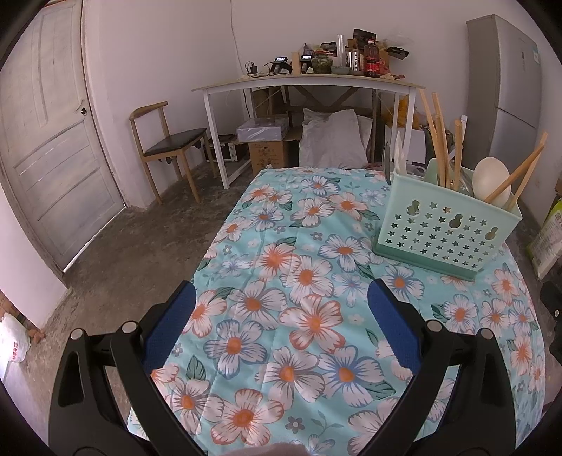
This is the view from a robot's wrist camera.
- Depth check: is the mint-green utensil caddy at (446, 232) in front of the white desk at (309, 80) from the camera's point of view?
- yes
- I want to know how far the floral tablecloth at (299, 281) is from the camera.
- about 25.3 cm
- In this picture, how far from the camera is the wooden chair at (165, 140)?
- about 130.2 cm
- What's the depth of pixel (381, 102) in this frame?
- about 167.6 cm
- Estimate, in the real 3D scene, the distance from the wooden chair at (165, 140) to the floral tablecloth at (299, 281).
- about 150.6 cm
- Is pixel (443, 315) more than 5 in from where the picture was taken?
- yes
